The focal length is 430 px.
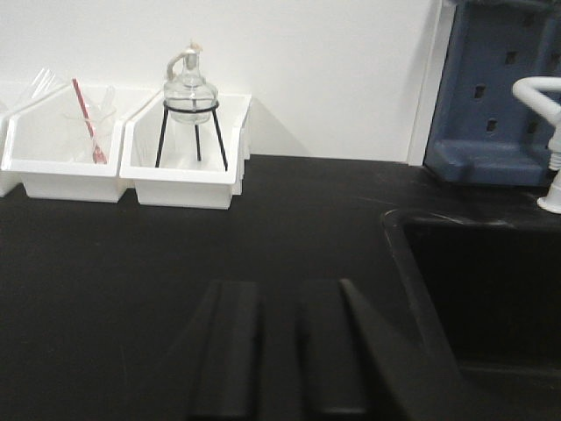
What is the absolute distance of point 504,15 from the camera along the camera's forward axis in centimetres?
67.7

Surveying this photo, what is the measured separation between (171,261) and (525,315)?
1.858 feet

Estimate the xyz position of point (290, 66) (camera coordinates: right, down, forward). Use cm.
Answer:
(1.8, -22.4, 74.6)

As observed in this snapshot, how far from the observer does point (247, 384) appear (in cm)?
7.6

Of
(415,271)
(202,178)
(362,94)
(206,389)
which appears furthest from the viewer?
(362,94)

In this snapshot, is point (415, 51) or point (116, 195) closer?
point (116, 195)

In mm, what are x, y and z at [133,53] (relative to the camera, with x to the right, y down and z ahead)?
(-246, -240, 734)

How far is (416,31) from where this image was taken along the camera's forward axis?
719mm

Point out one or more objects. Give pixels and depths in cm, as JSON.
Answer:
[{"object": "black sink", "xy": [491, 289], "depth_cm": 68.1}]

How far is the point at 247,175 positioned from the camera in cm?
74.0

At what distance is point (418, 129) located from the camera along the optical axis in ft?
2.612

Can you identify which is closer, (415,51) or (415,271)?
(415,271)

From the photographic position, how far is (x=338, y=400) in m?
0.075

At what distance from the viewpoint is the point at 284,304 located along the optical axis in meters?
0.464

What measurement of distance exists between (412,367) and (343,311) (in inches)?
0.95

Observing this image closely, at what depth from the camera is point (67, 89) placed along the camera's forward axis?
71.8 cm

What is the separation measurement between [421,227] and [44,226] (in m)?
0.513

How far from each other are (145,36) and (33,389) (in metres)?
0.557
